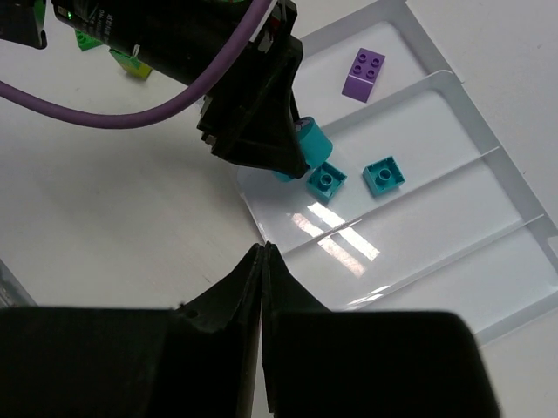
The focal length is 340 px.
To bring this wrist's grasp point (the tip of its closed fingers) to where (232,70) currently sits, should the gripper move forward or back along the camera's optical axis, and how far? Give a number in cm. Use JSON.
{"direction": "forward", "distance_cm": 7.3}

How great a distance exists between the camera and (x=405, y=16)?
394 millimetres

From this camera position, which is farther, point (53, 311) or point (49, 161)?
point (49, 161)

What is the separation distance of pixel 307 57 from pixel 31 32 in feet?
0.982

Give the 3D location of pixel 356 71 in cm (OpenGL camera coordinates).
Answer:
(8.8, 16.3, -38.8)

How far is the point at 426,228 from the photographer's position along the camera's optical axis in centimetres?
36.9

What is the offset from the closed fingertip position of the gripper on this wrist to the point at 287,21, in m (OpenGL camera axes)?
(0.012, 0.147, -0.079)

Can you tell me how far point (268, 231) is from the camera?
0.380 metres

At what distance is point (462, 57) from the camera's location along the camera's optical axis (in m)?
0.411

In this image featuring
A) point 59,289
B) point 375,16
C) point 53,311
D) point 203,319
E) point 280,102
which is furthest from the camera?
point 375,16

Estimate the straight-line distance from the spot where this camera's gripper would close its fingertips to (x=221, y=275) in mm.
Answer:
238

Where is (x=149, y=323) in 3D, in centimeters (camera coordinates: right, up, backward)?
(-1.3, -1.1, -3.3)

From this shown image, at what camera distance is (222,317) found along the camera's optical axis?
0.239ft

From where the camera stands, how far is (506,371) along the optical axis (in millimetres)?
338

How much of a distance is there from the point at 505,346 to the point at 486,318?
0.032m

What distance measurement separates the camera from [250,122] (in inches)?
10.02

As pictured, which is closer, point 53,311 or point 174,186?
point 53,311

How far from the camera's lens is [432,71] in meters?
0.399

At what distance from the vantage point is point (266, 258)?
129 mm

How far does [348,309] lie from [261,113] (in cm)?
22.2

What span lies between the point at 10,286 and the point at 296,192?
34.8cm

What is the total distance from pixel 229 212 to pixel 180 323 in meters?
0.353

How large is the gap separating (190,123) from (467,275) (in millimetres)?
358

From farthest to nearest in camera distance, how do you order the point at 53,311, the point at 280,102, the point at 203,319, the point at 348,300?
the point at 348,300 > the point at 280,102 > the point at 203,319 > the point at 53,311

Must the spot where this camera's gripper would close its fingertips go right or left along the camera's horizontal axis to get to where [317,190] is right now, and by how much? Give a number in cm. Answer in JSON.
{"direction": "right", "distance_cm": 4.7}

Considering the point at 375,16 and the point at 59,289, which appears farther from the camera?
the point at 375,16

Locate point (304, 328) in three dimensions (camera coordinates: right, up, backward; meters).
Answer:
(0.002, -0.011, -0.033)
